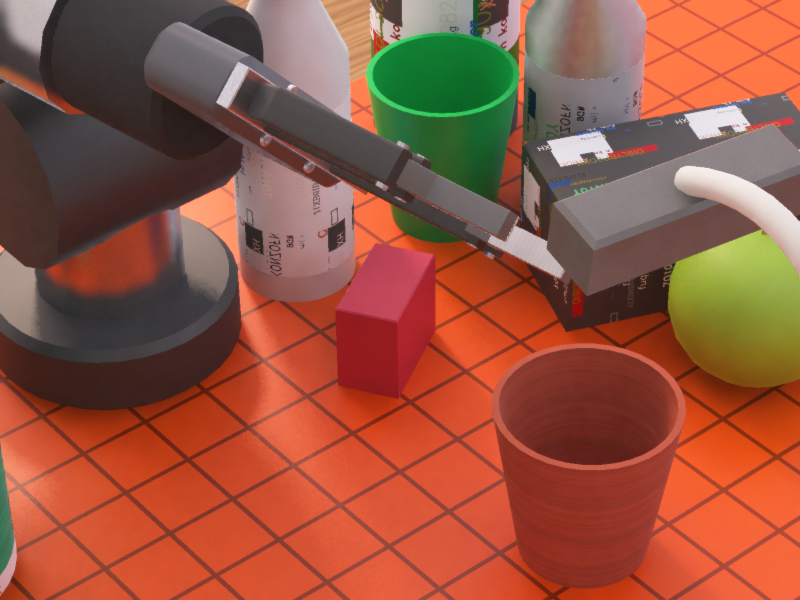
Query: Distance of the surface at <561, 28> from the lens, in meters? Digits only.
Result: 1.148
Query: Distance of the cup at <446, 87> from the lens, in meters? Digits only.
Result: 1.211
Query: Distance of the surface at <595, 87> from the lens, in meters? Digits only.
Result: 1.159
